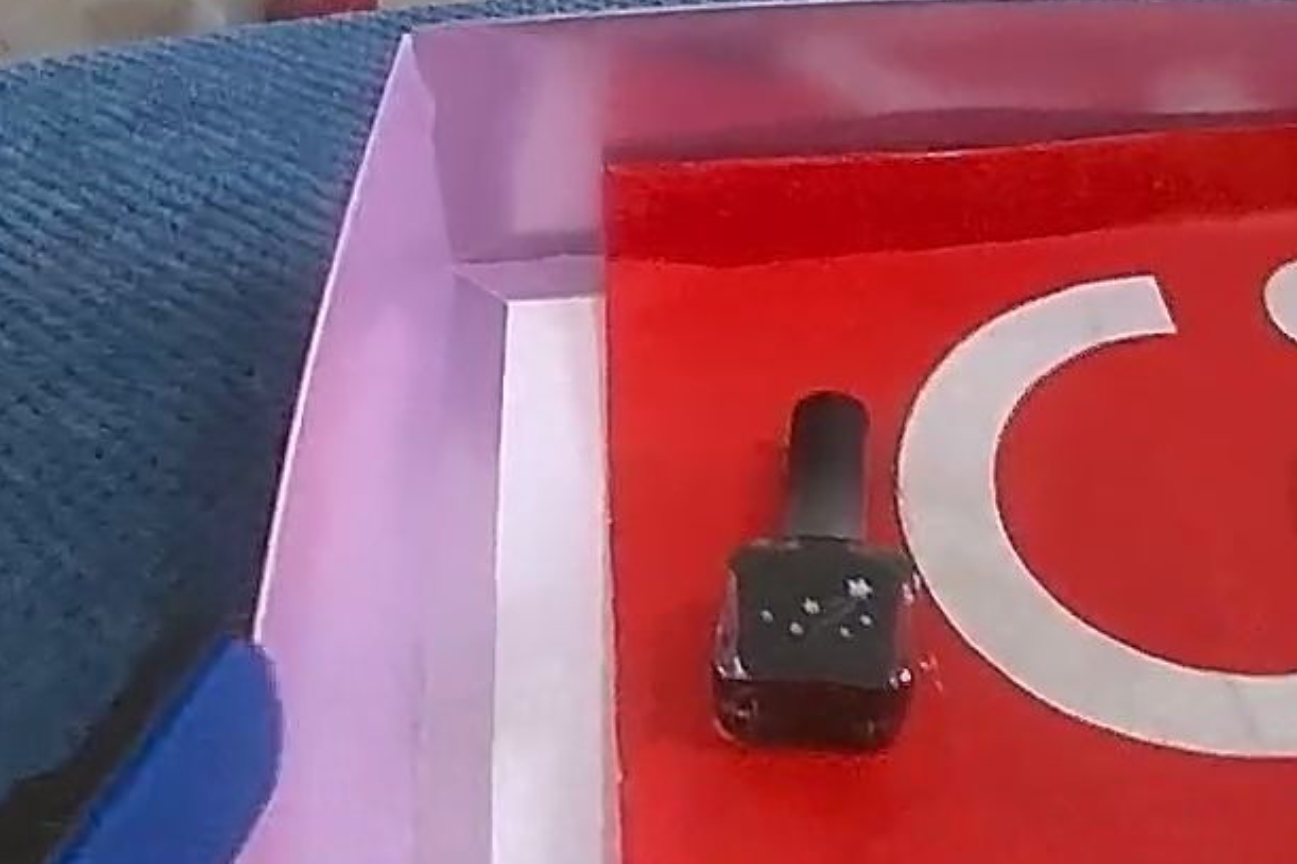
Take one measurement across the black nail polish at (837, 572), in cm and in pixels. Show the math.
Actual span ≈ 3.3 cm
Edge pixels: (728, 570), (911, 574)
Span in the image = sqrt((911 - 728)^2 + (574 - 570)^2) = 183 px
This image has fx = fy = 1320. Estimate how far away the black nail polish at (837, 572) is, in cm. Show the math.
Distance from the camera = focal length * actual span / span in the image = 1320 * 3.3 / 183 = 23.8 cm
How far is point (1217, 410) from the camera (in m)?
0.29
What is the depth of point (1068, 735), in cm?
22.6
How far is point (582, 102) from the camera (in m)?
0.30
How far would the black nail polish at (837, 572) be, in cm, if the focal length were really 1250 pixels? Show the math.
Distance from the camera = focal length * actual span / span in the image = 1250 * 3.3 / 183 = 22.5 cm
